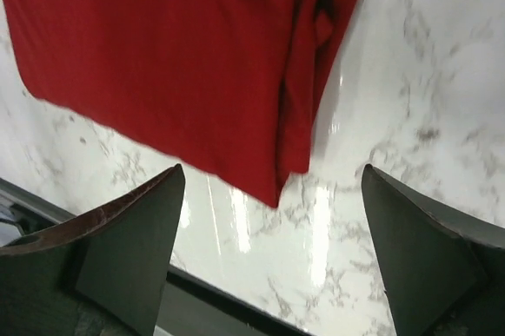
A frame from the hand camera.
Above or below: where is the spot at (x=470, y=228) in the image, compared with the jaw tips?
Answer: Below.
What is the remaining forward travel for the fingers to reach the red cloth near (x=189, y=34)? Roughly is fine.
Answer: Approx. 87 mm.
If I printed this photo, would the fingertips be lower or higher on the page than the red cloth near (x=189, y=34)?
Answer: Lower.
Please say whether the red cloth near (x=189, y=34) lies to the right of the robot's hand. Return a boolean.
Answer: false
